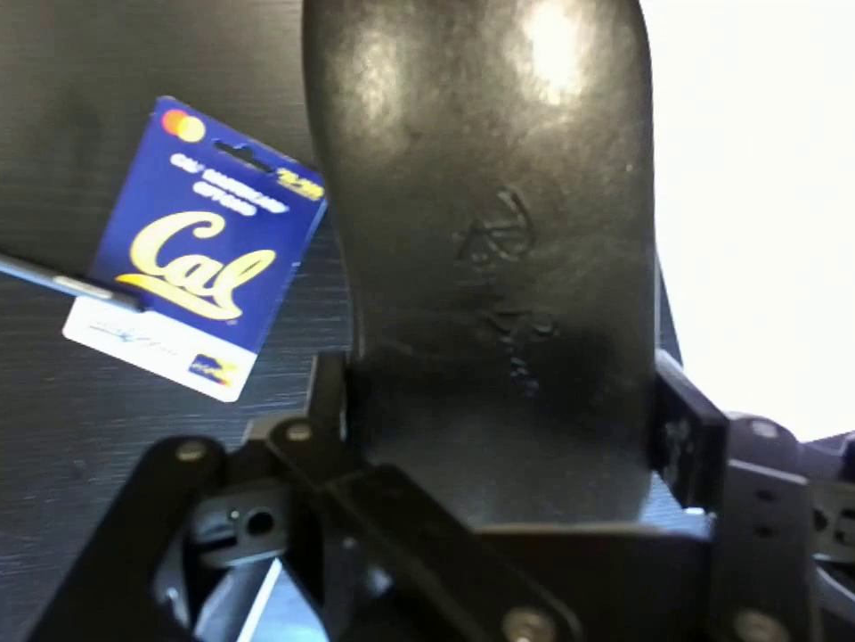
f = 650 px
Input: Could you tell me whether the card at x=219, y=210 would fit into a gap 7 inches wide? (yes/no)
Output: yes
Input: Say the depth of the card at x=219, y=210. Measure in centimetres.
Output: In camera coordinates, the card at x=219, y=210 has a depth of 33.3 centimetres.
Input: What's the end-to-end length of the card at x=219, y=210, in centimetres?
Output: The object referred to as the card at x=219, y=210 is roughly 13.4 centimetres long.
